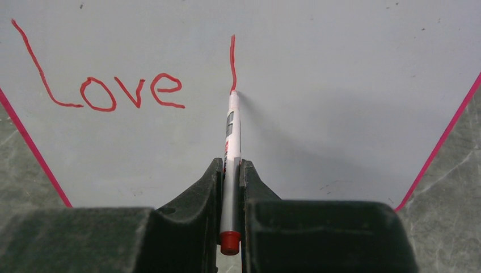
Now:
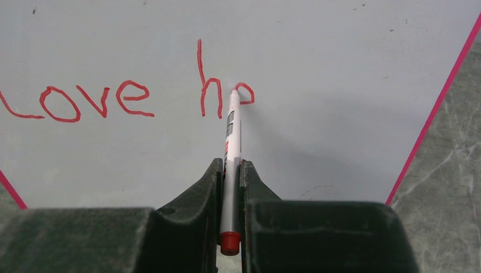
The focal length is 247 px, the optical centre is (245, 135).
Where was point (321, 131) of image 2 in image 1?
[344, 127]
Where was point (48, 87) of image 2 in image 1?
[89, 78]
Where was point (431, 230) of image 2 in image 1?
[446, 229]
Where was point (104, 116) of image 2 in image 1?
[138, 106]
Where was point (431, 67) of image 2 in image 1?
[459, 67]
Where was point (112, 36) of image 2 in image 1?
[151, 30]
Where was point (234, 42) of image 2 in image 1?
[266, 38]
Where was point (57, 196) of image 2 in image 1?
[89, 181]
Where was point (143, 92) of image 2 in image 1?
[176, 85]
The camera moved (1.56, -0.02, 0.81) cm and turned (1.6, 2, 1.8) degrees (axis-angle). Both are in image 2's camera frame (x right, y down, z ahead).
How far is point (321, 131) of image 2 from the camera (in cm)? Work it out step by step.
In image 1: (344, 127)
Lens distortion: small
Without the rotation = (344, 127) rotated by (-1.6, -2, -1.8) degrees = (334, 131)
Shift in x = 334 − 321 = 13 px
Pixels from centre = 334 − 245 = 89 px
Depth = (focal length × move right − pixels from centre × move ahead) / shift = (247 × 1.56 − 89 × 0.81) / 13 = (385.32 − 72.09) / 13 = 313.23 / 13 = 24.1 cm
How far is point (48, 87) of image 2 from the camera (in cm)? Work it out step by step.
In image 1: (89, 78)
Lens distortion: small
Without the rotation = (89, 78) rotated by (-1.6, -2, -1.8) degrees = (76, 89)
Shift in x = 76 − 48 = 28 px
Pixels from centre = 76 − 245 = -169 px
Depth = (focal length × move right − pixels from centre × move ahead) / shift = (247 × 1.56 − (-169) × 0.81) / 28 = (385.32 − (-136.89)) / 28 = 522.21 / 28 = 18.7 cm
